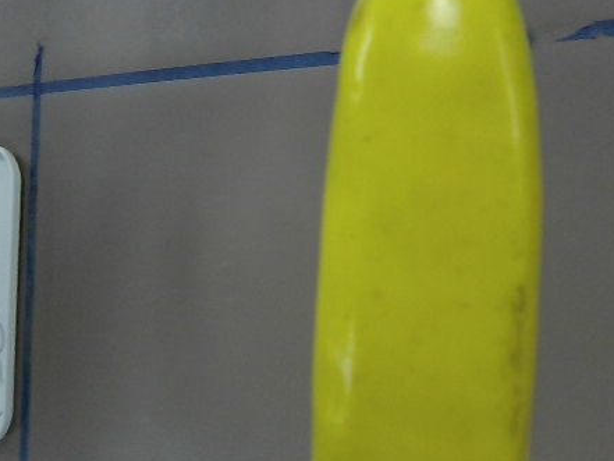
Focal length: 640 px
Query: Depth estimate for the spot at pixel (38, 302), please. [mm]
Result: About 579 millimeters.
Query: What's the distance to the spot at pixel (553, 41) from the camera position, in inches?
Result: Around 14.4 inches.
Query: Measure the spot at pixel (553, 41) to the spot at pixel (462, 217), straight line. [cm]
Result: It comes to 30.7 centimeters.
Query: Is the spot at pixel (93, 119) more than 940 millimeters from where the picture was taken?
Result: No
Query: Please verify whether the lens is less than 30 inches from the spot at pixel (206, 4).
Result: Yes
